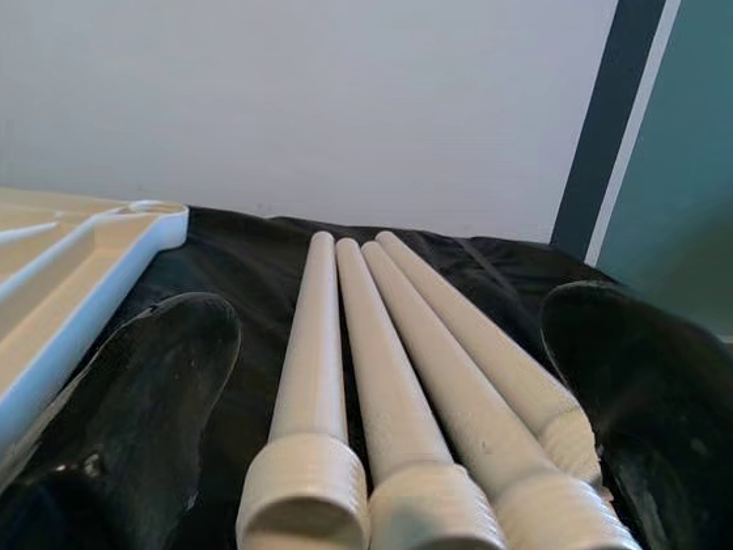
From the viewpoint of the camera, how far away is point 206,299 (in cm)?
9.1

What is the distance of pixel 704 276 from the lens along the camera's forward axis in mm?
948

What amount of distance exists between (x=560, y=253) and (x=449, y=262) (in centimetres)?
16.7

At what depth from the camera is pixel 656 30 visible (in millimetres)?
751

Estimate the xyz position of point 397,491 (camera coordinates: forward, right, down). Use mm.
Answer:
(167, 9, 67)

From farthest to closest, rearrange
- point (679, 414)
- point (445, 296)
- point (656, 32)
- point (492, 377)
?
point (656, 32) → point (445, 296) → point (492, 377) → point (679, 414)

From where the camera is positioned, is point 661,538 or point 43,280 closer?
point 661,538

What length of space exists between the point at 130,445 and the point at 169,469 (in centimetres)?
1.2

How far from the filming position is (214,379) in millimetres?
91

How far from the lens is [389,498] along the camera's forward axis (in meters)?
0.17

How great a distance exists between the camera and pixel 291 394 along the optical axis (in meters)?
0.22

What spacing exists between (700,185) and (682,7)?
286mm

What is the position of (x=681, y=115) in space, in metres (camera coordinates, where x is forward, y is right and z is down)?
(0.833, 0.492, -0.249)

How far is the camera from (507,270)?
2.044 ft

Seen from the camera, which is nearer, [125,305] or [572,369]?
[572,369]

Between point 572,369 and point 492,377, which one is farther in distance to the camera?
point 492,377

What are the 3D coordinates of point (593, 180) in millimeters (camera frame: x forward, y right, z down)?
(824, 351, -147)

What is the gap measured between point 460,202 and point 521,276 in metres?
0.21

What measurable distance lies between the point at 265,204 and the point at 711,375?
692mm

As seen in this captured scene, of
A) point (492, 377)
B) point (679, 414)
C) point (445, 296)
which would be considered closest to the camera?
point (679, 414)

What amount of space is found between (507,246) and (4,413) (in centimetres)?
59.1

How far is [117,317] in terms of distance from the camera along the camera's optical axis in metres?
0.34

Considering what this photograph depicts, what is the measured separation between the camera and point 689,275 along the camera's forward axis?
939 millimetres
